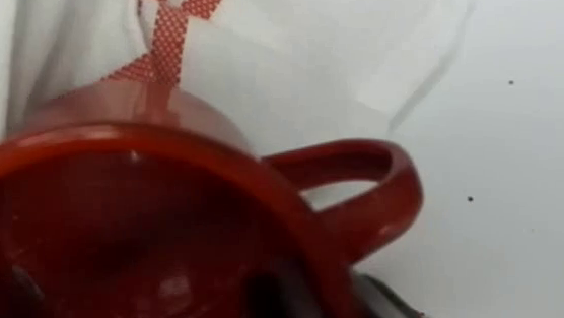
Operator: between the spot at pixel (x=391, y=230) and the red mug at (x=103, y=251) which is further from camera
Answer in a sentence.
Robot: Comparing how far the spot at pixel (x=391, y=230) and the red mug at (x=103, y=251) are from the camera, the farther is the red mug at (x=103, y=251).
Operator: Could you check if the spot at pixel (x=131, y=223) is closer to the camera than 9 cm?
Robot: no
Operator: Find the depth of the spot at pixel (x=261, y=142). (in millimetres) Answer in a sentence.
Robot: The camera is separated from the spot at pixel (x=261, y=142) by 236 mm.
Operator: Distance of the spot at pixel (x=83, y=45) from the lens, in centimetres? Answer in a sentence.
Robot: Relative to the camera, the spot at pixel (x=83, y=45) sits at a depth of 21.1 cm.
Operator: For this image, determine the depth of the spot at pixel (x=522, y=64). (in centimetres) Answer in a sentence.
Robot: The z-distance from the camera to the spot at pixel (x=522, y=64) is 26.6 cm.
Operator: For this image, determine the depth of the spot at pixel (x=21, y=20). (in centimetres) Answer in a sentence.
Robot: The spot at pixel (x=21, y=20) sits 19.0 cm from the camera.
